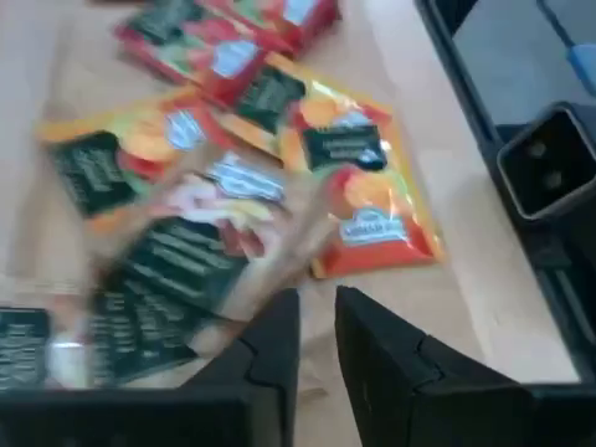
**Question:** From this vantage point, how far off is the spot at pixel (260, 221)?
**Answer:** Approximately 17.7 cm.

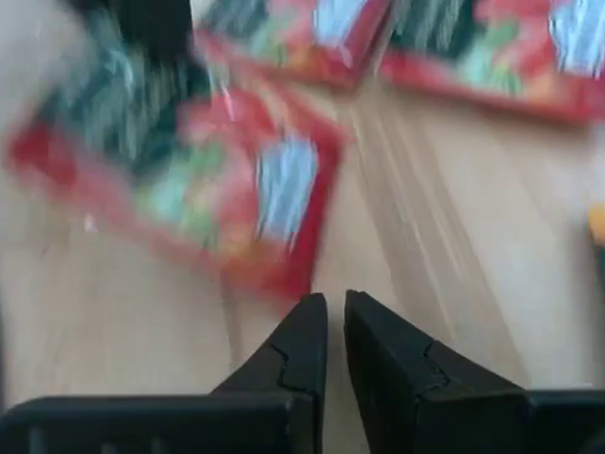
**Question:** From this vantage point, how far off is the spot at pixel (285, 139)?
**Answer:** Approximately 12.7 cm.

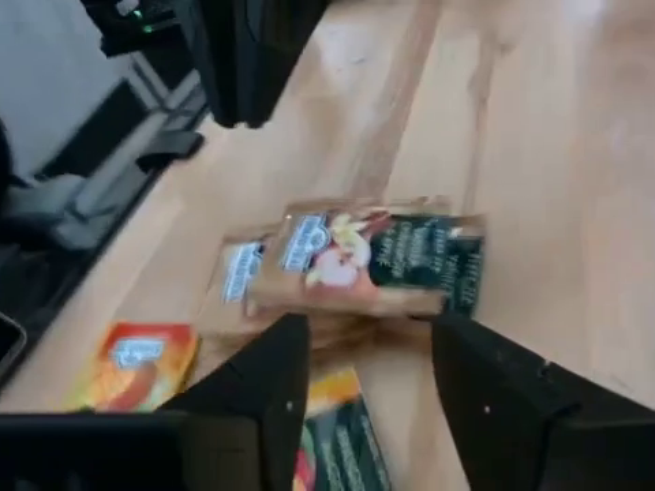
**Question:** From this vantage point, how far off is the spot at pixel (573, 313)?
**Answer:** Approximately 16.1 cm.

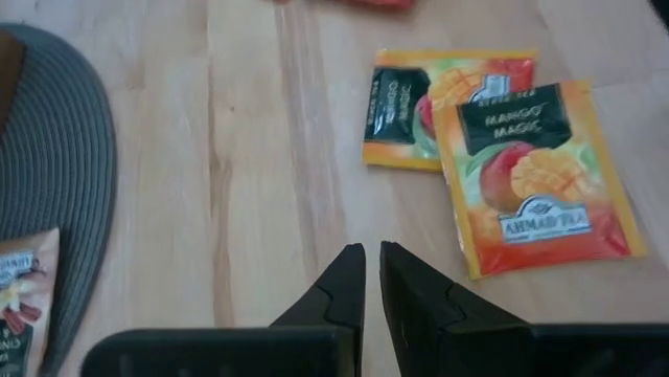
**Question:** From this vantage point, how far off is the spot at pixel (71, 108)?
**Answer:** Approximately 22.6 cm.

